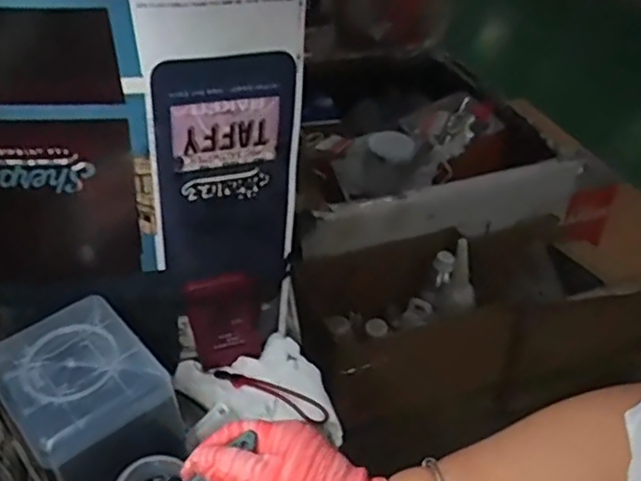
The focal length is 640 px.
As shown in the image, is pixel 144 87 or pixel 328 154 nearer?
pixel 144 87

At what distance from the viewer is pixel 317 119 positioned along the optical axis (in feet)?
7.071

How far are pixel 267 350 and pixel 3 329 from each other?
1.024ft

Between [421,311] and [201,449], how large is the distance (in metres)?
1.196

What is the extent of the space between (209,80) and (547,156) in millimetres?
1357

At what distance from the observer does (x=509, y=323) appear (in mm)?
1562

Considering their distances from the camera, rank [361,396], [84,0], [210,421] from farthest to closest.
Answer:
[361,396], [210,421], [84,0]

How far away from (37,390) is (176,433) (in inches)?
6.13

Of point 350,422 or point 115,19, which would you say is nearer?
point 115,19

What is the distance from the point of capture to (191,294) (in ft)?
2.447

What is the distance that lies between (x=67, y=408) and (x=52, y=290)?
165mm

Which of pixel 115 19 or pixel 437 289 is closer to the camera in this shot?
pixel 115 19

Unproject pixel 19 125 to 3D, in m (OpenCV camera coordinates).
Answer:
(-0.269, -0.103, 0.576)

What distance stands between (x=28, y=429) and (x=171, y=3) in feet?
1.281

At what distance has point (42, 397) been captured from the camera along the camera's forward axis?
58.3 centimetres

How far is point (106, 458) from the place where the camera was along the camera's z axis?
0.657m

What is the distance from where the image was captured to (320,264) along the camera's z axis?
1.524 metres

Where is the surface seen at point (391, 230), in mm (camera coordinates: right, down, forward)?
(172, -23, 1555)

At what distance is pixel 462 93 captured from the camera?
2.012 metres

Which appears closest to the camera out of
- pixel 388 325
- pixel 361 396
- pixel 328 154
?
pixel 361 396

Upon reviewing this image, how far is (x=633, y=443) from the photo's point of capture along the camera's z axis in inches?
14.27

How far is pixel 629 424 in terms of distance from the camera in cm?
37.0

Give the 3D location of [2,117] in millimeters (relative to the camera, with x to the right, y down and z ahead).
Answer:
(-278, -108, 565)
